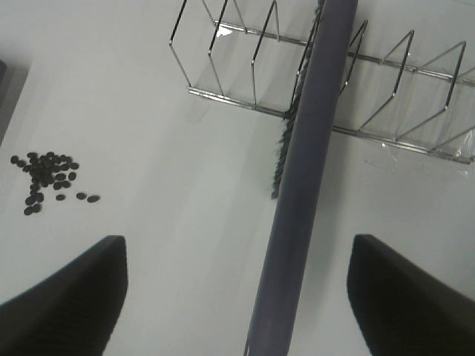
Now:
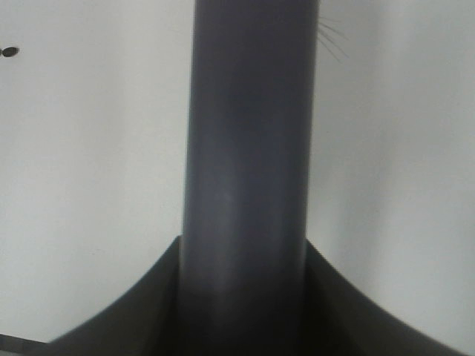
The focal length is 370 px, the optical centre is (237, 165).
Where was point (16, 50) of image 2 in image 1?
[98, 197]
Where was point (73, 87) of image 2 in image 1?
[136, 237]
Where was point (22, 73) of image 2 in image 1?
[98, 217]
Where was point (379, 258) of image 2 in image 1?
out of view
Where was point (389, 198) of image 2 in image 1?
out of view
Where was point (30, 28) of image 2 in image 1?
[114, 184]
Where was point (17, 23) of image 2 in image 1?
[104, 177]
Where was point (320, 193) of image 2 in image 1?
out of view
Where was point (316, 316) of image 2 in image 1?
on the gripper
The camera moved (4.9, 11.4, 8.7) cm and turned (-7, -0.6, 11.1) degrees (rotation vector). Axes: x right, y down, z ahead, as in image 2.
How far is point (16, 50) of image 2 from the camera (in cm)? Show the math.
Match in image 1: (98, 197)
Lens distortion: small
With the camera's turn undone = (98, 197) rotated by (7, 0.6, -11.1) degrees = (108, 177)
Parallax in y = 177 − 50 = 127 px
Pixels from centre = 177 − 165 = 12 px
Depth = (focal length × move down − pixels from centre × move ahead) / parallax = (370 × 11.4 − 12 × 8.7) / 127 = (4218 − 104.4) / 127 = 4113.6 / 127 = 32.4 cm
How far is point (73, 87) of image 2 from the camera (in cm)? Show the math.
Match in image 1: (136, 237)
Lens distortion: small
With the camera's turn undone = (136, 237) rotated by (7, 0.6, -11.1) degrees = (153, 208)
Parallax in y = 208 − 87 = 121 px
Pixels from centre = 208 − 165 = 43 px
Depth = (focal length × move down − pixels from centre × move ahead) / parallax = (370 × 11.4 − 43 × 8.7) / 121 = (4218 − 374.1) / 121 = 3843.9 / 121 = 31.8 cm
